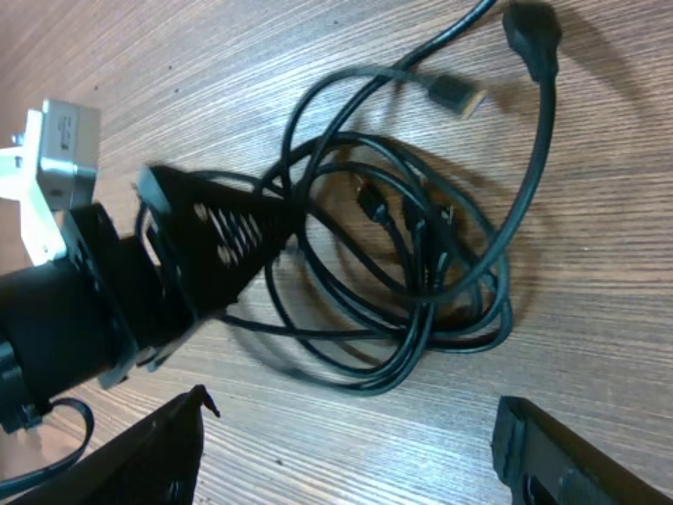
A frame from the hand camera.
- Checking: how far is pixel [129, 28] from my camera right now? No need to be exact.
- 41 centimetres.
- Of pixel [269, 296] and pixel [363, 27], which lies nearer to the camera?
- Pixel [363, 27].
- For this image, determine the depth of pixel [383, 232]. No need to be exact.
- 26 centimetres.
- Give me the direct distance from pixel [359, 107] to pixel [363, 27]. No need to be exact.
- 4 centimetres.
- Which one is more distant from the lens: pixel [114, 279] or pixel [567, 383]?
- Pixel [567, 383].
- Range to pixel [359, 107]? No need to be exact.
- 27 centimetres.
